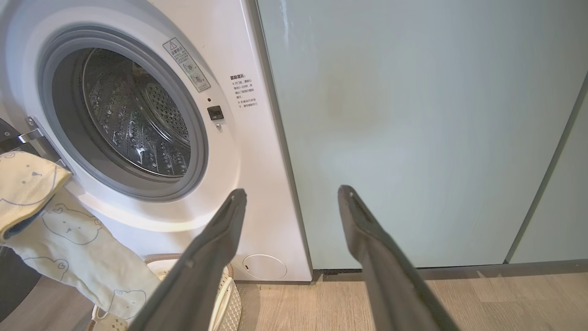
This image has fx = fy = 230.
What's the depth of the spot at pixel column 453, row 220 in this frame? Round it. approx. 42 centimetres
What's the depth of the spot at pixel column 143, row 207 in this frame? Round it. approx. 53 centimetres
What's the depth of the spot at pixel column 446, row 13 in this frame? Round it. approx. 26 centimetres
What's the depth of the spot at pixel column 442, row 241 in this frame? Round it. approx. 46 centimetres
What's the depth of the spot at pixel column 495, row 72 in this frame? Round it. approx. 29 centimetres
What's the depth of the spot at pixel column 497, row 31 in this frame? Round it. approx. 27 centimetres
